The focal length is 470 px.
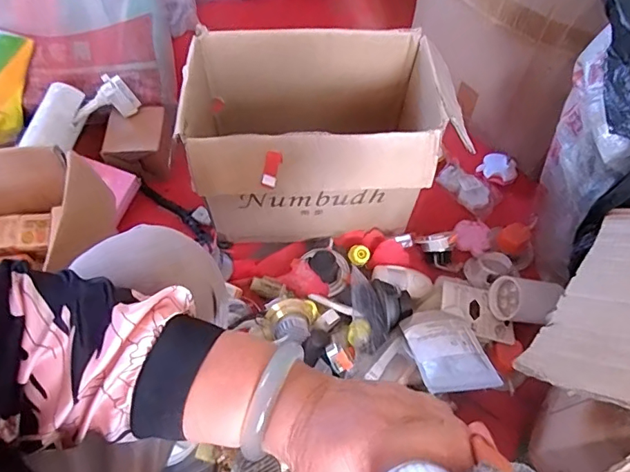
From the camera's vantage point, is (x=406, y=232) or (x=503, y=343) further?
(x=406, y=232)

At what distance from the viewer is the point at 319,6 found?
1.301 m

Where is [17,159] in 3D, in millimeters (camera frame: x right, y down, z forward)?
(-362, -94, 576)

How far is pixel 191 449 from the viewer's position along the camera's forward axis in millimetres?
708

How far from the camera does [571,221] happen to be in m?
0.759

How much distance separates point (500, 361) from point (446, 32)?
1.992 feet

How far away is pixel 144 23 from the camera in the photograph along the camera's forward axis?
91.0cm

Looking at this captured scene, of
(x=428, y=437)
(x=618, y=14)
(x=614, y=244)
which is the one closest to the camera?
(x=428, y=437)

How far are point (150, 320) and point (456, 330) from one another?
1.819 feet

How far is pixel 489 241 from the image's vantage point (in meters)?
0.910

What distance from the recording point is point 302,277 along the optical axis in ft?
2.795

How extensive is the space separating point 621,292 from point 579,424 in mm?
174

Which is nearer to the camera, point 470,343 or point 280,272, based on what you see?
point 470,343

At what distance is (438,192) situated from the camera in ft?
3.236

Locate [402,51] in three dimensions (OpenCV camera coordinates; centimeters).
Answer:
(14.0, -29.7, 76.0)

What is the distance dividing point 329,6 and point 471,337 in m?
1.003

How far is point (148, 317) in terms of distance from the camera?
0.984ft

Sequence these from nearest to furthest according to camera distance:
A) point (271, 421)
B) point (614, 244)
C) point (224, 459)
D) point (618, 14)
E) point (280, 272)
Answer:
1. point (271, 421)
2. point (618, 14)
3. point (614, 244)
4. point (224, 459)
5. point (280, 272)

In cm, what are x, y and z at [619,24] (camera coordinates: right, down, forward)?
(33.7, -23.4, 52.2)

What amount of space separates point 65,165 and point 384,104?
53.4cm

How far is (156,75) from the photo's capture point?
3.058 ft

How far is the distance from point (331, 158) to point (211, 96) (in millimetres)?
292
